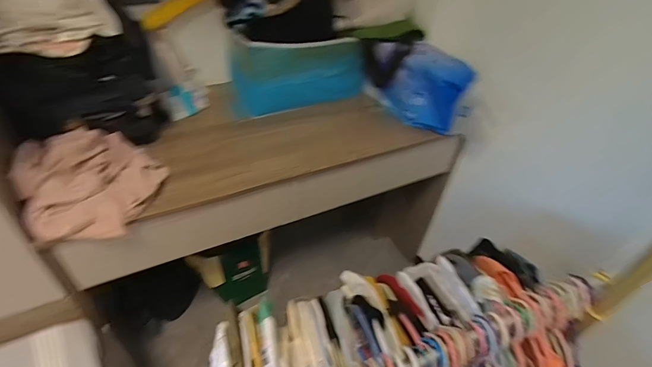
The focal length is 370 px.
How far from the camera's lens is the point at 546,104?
720 millimetres

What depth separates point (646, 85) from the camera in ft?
1.484

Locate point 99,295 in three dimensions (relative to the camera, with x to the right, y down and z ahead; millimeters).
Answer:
(-658, 325, 1070)

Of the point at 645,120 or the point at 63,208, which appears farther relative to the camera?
the point at 63,208

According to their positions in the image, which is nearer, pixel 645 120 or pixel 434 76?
pixel 645 120

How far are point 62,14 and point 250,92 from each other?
530 millimetres

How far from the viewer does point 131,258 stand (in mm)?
804

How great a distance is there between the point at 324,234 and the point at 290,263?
17.7 centimetres

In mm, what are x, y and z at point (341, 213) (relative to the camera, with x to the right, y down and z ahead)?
(58, 111, 1367)

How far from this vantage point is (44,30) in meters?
0.696

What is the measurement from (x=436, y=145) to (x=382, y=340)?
0.688 m

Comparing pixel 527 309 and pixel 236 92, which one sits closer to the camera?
pixel 527 309

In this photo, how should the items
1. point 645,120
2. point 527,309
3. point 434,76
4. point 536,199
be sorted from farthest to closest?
1. point 434,76
2. point 536,199
3. point 527,309
4. point 645,120

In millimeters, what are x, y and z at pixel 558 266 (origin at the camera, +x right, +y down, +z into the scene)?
(563, 202, 892)

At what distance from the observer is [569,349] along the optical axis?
0.640m

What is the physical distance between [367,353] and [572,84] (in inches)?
22.44

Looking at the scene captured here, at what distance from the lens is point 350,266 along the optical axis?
4.815ft

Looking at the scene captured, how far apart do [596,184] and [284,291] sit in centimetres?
110.9

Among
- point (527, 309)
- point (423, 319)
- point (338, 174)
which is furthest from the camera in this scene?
point (338, 174)

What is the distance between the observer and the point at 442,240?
4.750 ft

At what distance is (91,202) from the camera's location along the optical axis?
2.461ft

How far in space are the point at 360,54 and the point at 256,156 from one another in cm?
45.3

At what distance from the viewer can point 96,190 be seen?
762mm
